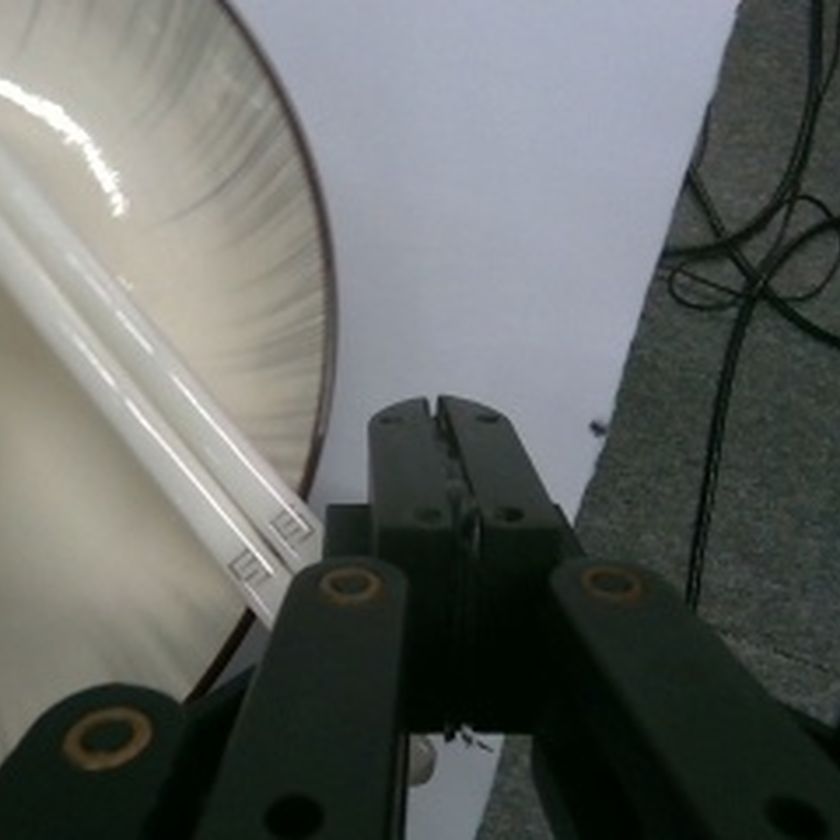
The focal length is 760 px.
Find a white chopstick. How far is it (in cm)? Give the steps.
Position in the image: (239, 505)
Edges: (33, 324), (103, 271)
Apparent size = sqrt((103 - 33)**2 + (324 - 271)**2) = 88 px
Real size ~ 1.1 cm
Depth = focal length * real size / apparent size = 760 * 1.1 / 88 = 9.5 cm
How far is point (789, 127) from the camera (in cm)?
96.4
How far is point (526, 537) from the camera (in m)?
0.08
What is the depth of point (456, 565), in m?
0.08
